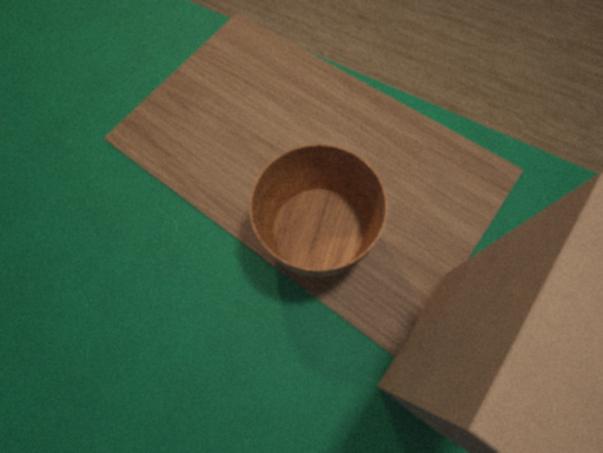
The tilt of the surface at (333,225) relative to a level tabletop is 0°.
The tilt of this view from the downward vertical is 20°.
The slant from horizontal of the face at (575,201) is 90°.
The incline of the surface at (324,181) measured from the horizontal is 72°.
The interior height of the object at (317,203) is 3 in.
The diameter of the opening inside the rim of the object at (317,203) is 5 in.
